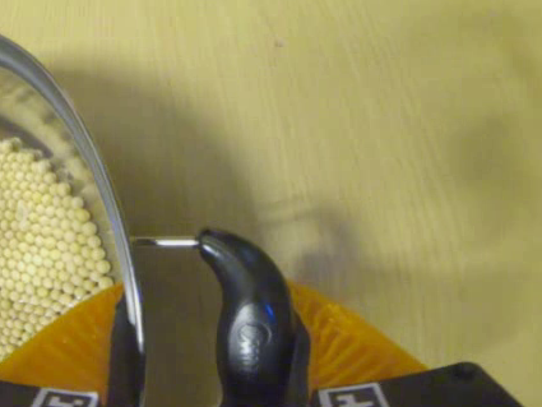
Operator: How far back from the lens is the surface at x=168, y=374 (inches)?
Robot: 7.0 inches
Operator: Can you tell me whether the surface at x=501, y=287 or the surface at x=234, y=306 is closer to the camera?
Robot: The surface at x=234, y=306
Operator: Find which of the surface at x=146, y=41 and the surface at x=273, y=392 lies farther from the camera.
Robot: The surface at x=146, y=41
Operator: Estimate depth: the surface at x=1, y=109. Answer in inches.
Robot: 6.6 inches
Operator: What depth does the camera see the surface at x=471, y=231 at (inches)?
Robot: 7.3 inches
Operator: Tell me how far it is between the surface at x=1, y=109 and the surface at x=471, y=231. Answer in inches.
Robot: 9.6 inches
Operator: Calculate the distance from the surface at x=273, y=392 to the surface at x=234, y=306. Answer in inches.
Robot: 1.2 inches
